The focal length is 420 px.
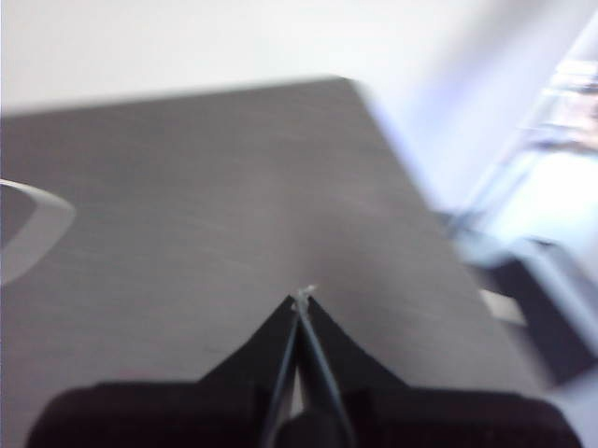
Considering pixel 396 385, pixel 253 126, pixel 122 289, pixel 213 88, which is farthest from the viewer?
pixel 213 88

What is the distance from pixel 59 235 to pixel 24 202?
84 mm

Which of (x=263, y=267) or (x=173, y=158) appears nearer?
(x=263, y=267)

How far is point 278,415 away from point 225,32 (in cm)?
75.3

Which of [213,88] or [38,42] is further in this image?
[213,88]

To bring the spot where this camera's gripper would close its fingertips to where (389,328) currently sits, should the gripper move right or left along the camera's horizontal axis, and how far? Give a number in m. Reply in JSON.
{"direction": "right", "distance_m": 0.105}

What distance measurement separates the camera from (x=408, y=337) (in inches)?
20.93

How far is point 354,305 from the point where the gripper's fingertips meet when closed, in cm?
43.0

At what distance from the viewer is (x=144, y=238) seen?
22.78 inches

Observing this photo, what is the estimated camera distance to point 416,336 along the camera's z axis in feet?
1.75

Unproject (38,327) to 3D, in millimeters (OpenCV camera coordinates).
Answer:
(-309, 121, 489)

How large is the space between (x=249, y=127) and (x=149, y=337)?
405 mm

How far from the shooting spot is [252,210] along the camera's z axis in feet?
2.07

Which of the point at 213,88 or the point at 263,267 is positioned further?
the point at 213,88

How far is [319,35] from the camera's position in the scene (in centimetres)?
79.2

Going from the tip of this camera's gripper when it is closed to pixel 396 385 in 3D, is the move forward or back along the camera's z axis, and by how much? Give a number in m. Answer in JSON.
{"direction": "back", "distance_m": 0.052}

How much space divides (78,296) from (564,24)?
44.14 inches

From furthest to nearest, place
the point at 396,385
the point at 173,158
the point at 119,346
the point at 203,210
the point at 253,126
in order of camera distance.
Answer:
the point at 253,126, the point at 173,158, the point at 203,210, the point at 119,346, the point at 396,385

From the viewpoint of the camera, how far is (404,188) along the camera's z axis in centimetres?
69.4

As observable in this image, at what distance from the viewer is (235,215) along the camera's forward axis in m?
0.62

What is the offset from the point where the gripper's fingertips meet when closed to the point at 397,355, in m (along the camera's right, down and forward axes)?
(0.111, 0.136, 0.382)

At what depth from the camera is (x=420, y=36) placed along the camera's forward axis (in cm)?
86.5

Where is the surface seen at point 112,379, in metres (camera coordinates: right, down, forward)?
(-0.212, 0.172, 0.463)

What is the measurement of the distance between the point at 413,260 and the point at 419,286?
41 millimetres

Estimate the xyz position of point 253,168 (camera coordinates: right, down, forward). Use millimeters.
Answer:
(-86, -89, 686)

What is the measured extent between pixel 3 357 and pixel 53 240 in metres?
0.16

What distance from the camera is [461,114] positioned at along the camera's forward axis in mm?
1114
